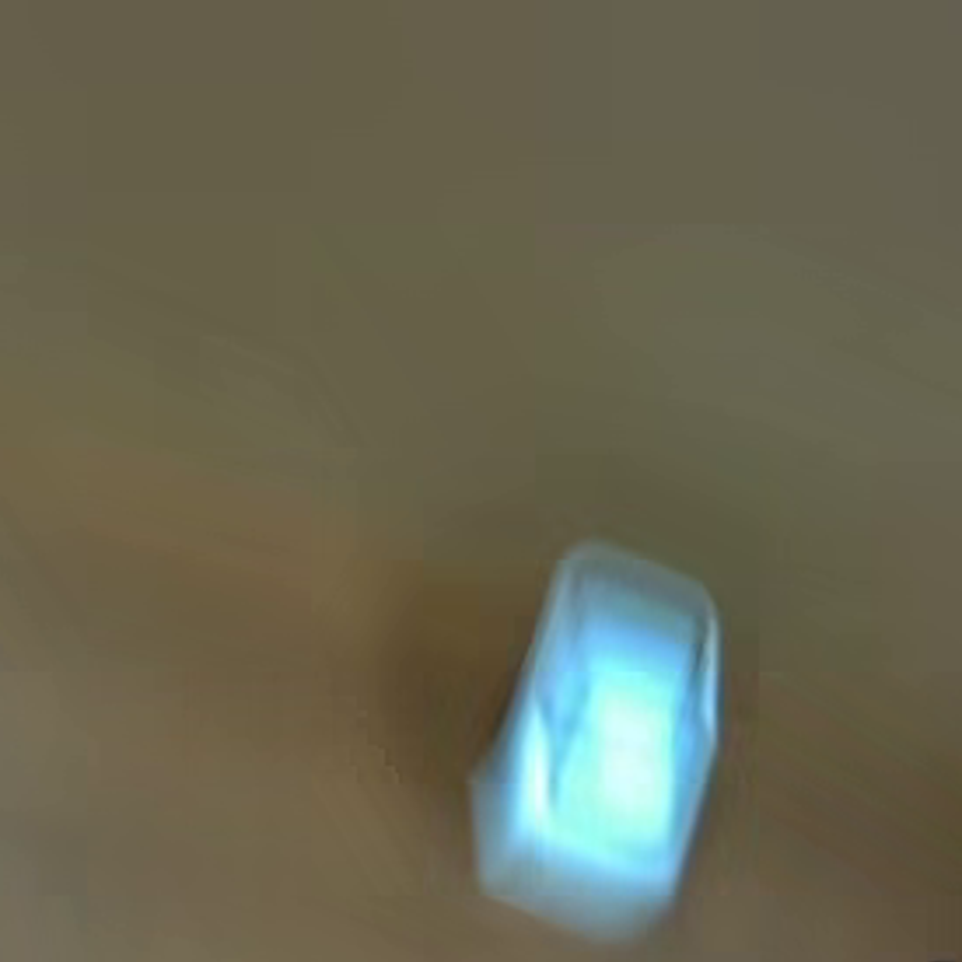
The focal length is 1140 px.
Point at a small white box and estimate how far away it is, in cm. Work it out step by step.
Position in the image: (603, 757)
Opposite edges: (544, 914), (677, 576)
Apparent size = √((677 - 544)² + (914 - 576)²) = 363 px
Physical size ≈ 19.9 cm
Depth = focal length · physical size / apparent size = 1140 · 19.9 / 363 = 62.5 cm
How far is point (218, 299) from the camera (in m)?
0.52
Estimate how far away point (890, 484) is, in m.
0.53
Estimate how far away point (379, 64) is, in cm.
41.1
